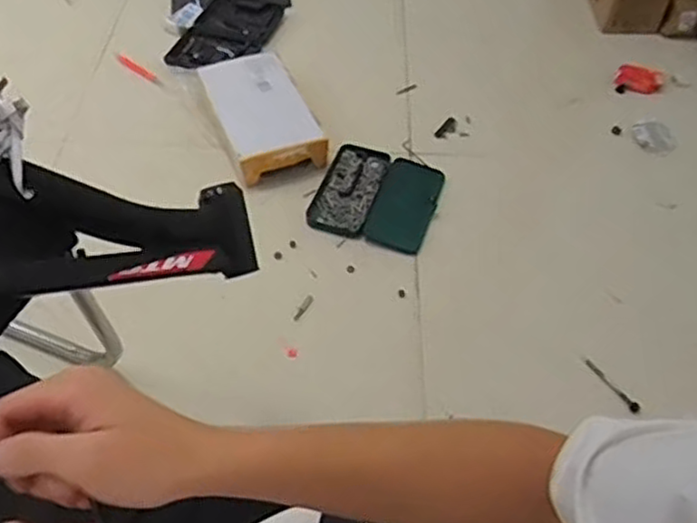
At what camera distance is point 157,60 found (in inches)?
67.51

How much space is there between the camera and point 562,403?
123.8 centimetres

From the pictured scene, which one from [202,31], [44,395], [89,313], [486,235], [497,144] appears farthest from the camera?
[202,31]

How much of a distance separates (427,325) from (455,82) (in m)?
1.058

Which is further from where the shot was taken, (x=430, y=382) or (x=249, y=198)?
(x=249, y=198)

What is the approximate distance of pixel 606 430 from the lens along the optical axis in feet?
1.388

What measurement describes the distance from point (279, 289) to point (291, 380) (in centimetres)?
17.5

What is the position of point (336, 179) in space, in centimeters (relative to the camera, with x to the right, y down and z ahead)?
(-2.6, -17.8, 151.5)

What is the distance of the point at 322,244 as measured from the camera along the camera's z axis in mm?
1409

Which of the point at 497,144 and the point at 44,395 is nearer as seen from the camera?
the point at 44,395

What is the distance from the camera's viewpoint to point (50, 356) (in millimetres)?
1231

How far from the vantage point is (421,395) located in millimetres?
1238

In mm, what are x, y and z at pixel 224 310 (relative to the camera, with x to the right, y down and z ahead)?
(-222, 86, 1253)

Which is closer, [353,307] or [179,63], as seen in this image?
[353,307]

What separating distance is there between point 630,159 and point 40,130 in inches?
52.68

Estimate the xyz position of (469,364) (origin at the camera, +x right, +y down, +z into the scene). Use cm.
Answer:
(21.4, 18.2, 127.1)

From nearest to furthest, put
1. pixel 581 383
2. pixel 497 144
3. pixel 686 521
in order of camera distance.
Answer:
pixel 686 521 → pixel 581 383 → pixel 497 144

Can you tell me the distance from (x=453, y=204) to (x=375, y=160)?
0.665 feet

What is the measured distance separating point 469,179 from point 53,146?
0.952m

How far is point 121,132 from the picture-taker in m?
1.628

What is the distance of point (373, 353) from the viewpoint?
126.8cm

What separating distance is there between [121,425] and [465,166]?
4.217 feet

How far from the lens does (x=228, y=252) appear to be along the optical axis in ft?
2.998
